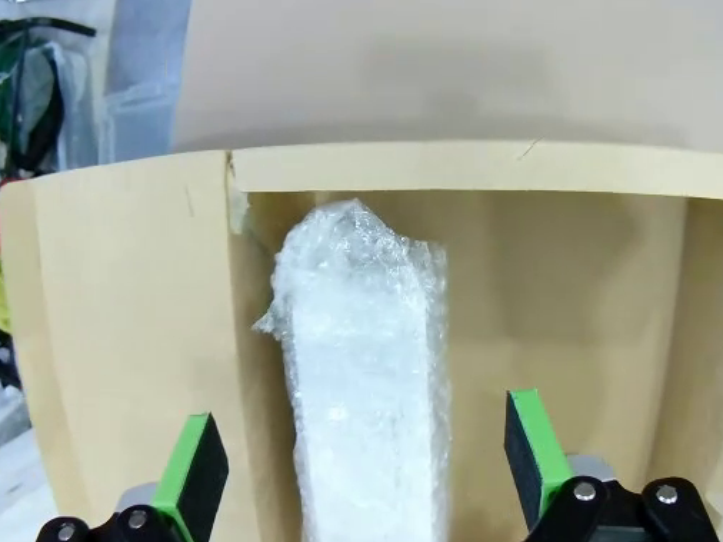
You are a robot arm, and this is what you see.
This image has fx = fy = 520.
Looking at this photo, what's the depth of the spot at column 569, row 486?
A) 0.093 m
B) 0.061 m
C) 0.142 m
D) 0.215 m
A) 0.093 m
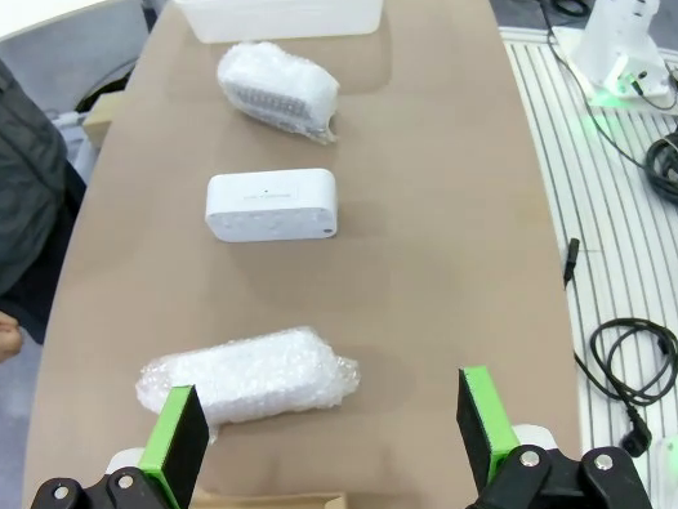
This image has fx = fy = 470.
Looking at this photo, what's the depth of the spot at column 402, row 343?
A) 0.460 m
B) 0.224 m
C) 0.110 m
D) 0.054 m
A) 0.460 m
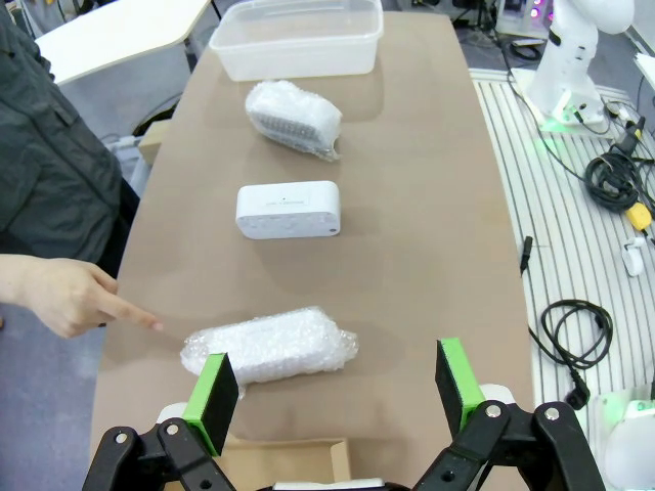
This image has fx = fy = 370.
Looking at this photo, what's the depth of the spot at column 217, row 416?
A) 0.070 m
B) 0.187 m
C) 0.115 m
C) 0.115 m
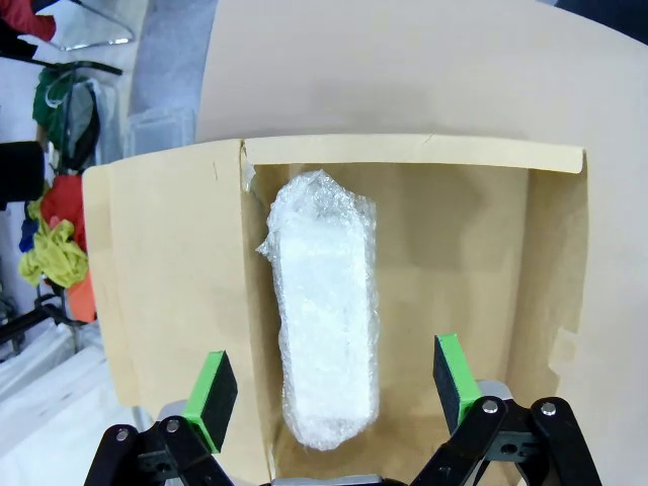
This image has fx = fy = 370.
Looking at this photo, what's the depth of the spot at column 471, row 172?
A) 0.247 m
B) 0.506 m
A) 0.247 m
